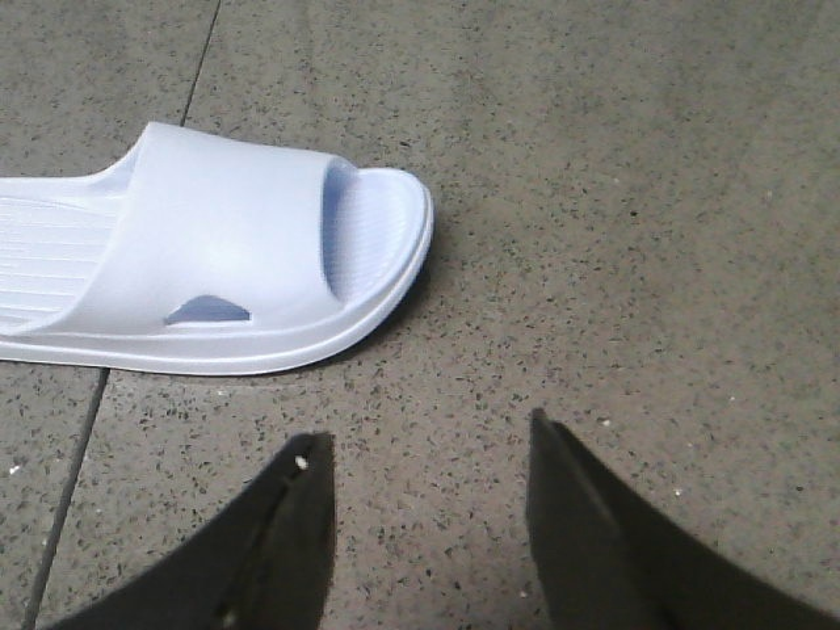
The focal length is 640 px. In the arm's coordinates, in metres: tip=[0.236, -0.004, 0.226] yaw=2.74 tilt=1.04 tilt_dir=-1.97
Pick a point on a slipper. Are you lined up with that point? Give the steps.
Slipper: at (211, 255)
Going straight down, the gripper lands: below the image
Error right in the image ≈ -0.082 m
Error up in the image ≈ 0.119 m
Image right, in the arm's axes = (cos(yaw), sin(yaw)) = (cos(2.74), sin(2.74)) = (-0.920, 0.391)
Image up, in the arm's axes = (-sin(yaw), cos(yaw)) = (-0.391, -0.920)
Move = error right · image right + error up · image up = -0.082 · (-0.920, 0.391) + 0.119 · (-0.391, -0.920) = (0.029, -0.142) m
New position = tip + move = (0.236, -0.004) + (0.029, -0.142) = (0.265, -0.146) m
Distance to move = √(0.029² + (-0.142)²) = 0.145 m
Lined up (within 0.02 m)? 0.145 ≥ 0.02, so no
